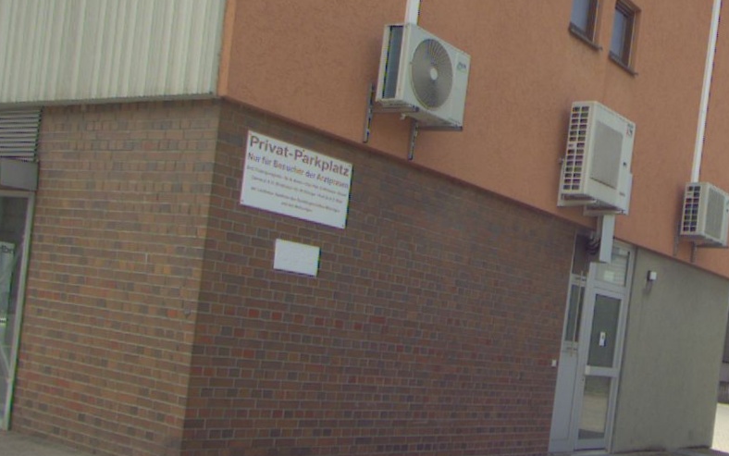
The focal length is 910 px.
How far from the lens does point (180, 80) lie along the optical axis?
8040mm

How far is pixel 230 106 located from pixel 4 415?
399 cm

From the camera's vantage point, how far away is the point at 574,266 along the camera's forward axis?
465 inches

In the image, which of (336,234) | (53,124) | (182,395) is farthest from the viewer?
(53,124)

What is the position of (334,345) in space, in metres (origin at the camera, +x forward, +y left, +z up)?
(8.74, 0.27, -1.06)

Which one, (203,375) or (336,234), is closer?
(203,375)

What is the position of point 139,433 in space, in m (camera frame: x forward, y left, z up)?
(8.00, 1.83, -1.66)

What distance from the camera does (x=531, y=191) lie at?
35.3 feet

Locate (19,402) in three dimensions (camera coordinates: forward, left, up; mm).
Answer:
(9369, 3187, -1628)

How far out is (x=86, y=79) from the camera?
9.01 meters

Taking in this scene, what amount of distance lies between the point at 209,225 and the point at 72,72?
230 centimetres

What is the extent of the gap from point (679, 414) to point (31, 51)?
1035cm

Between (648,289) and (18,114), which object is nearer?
(18,114)

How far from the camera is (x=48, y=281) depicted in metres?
9.23

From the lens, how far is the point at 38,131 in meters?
9.66

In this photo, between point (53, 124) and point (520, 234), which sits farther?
point (520, 234)

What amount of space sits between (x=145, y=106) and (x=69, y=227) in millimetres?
1405

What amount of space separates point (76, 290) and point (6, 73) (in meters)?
2.33

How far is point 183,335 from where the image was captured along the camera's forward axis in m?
7.82

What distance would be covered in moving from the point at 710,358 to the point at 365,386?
8.45 meters

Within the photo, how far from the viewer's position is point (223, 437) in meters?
7.84

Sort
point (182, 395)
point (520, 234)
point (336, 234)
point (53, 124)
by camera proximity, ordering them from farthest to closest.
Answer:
point (520, 234)
point (53, 124)
point (336, 234)
point (182, 395)

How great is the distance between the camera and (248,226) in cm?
805
